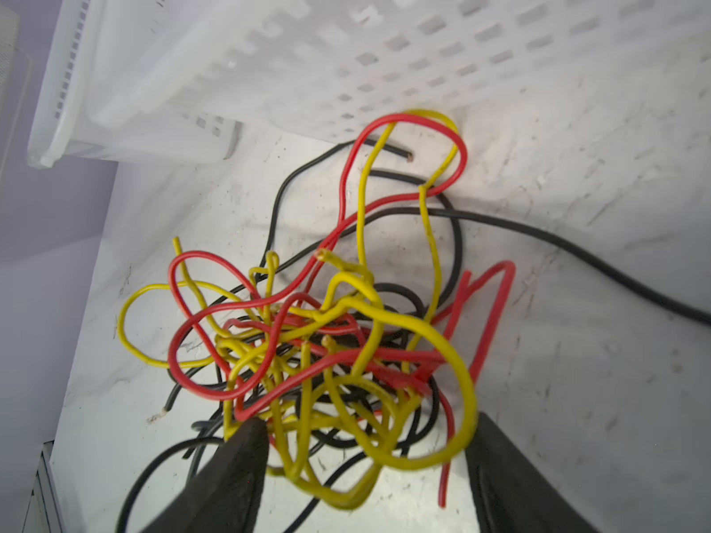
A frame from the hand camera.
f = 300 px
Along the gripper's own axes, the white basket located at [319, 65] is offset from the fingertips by 11 mm to the left, 95 mm up and 40 mm forward.
